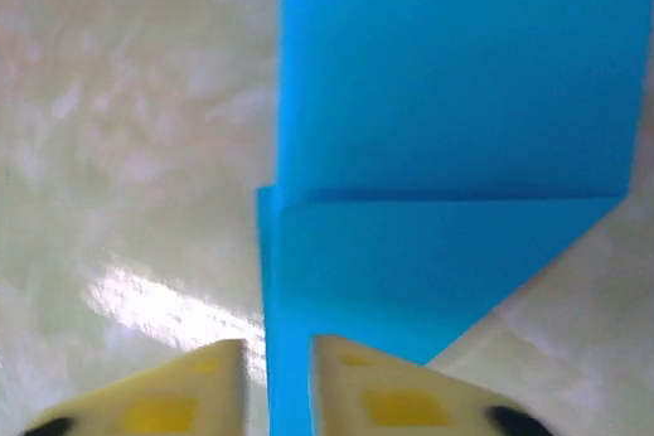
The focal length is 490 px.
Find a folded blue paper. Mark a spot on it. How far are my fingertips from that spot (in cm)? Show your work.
Where the fingertips would meet: pixel (278, 359), depth ≈ 9.3 cm
Folded blue paper: pixel (468, 53), depth ≈ 13.6 cm
Forward = object depth − fingertip depth = 13.6 − 9.3 = 4.3 cm
Right of the fingertips ≈ 5.4 cm
Down from the fingertips ≈ -6.8 cm
Distance = √(forward² + right² + down²) = √(4.3² + 5.4² + (-6.8)²) = 9.7 cm
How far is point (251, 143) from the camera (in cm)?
16.3
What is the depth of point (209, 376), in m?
0.076
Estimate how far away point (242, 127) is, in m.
0.163
